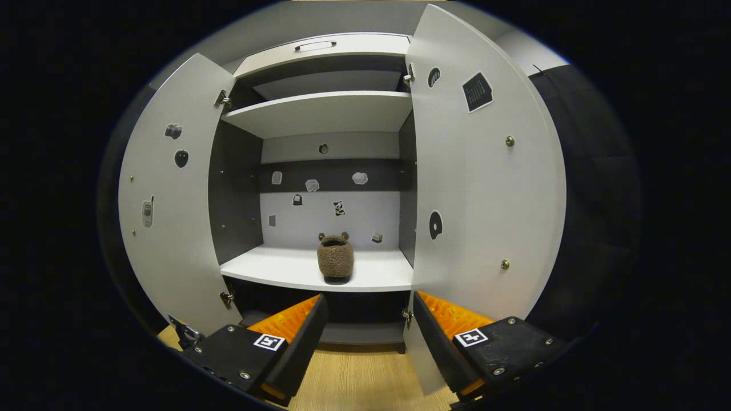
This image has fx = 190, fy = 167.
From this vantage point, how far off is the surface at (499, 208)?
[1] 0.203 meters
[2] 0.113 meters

2

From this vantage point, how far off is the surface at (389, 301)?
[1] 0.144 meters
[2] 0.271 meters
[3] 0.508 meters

3

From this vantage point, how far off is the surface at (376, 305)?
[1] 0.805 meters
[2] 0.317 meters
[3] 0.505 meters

3

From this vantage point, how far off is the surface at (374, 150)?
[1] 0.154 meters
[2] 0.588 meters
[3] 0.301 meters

2

